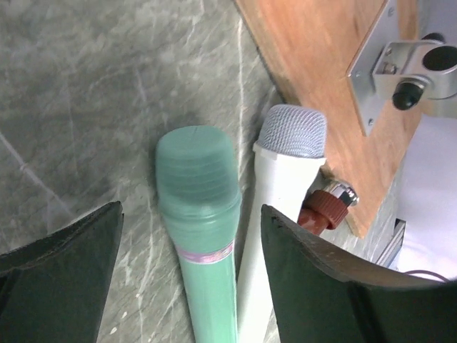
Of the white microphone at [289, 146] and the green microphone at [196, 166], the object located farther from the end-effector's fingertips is the white microphone.
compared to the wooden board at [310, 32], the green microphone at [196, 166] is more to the left in this shot.
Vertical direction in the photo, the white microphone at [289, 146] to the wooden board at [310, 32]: up.
